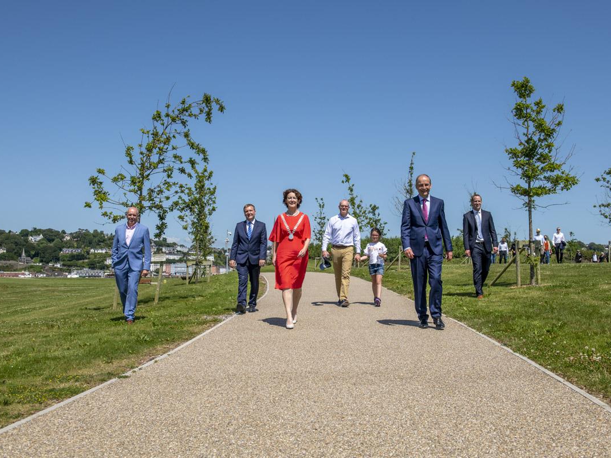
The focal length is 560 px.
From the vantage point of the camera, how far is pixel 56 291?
3129cm

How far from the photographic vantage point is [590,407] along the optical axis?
457cm

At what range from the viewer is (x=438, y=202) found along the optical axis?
29.4ft

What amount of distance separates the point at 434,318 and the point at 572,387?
3.64 meters

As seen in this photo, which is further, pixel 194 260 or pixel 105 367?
pixel 194 260

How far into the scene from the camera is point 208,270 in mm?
27558

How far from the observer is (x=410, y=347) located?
7269 mm

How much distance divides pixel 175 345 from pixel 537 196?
1172 centimetres

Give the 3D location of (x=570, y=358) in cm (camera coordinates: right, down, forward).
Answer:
(306, 150, 643)

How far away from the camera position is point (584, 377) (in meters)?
5.57

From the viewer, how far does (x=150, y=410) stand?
4.59 metres

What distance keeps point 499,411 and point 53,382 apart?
4.34 meters

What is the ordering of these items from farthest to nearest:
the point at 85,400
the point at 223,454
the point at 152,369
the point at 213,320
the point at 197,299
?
1. the point at 197,299
2. the point at 213,320
3. the point at 152,369
4. the point at 85,400
5. the point at 223,454

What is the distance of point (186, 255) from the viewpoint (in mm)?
29305

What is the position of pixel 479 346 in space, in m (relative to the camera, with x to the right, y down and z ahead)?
(2.28, 1.55, 7.30)

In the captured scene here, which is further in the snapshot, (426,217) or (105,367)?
(426,217)

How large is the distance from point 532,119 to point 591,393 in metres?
12.2

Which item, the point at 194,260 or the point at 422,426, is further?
the point at 194,260

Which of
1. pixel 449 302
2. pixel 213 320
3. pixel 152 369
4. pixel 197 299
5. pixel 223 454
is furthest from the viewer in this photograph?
pixel 197 299

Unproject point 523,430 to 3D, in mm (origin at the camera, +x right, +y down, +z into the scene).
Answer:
(1570, 1457, 4010)

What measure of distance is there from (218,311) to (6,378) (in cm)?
558

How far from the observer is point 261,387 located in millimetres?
5277

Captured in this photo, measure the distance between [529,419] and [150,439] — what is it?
9.26 feet
